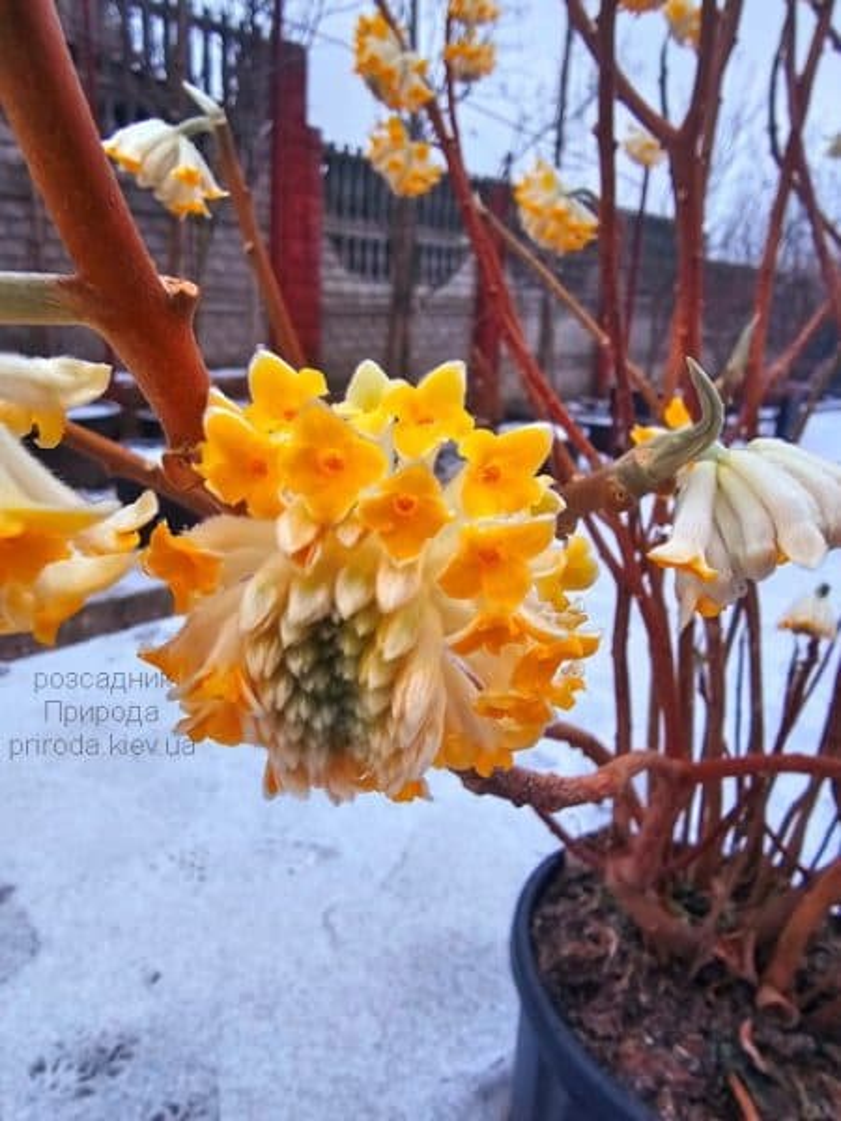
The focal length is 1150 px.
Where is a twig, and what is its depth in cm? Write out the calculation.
Location: (256, 249)
Edge pixels: (217, 124), (294, 365)
Size in pixels = sqrt((294 - 217)^2 + (365 - 124)^2) = 253 px
Physical size: about 8.4 cm
Depth = focal length * physical size / size in pixels = 1150 * 8.4 / 253 = 38.2 cm
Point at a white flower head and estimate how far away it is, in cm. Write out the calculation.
Location: (167, 163)
Edge pixels: (118, 129), (217, 198)
Size in pixels = sqrt((217 - 118)^2 + (198 - 129)^2) = 121 px
Physical size: about 4.6 cm
Depth = focal length * physical size / size in pixels = 1150 * 4.6 / 121 = 43.7 cm
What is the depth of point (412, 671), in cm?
23.1
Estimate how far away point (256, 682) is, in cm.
23.0
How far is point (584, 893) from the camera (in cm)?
52.1
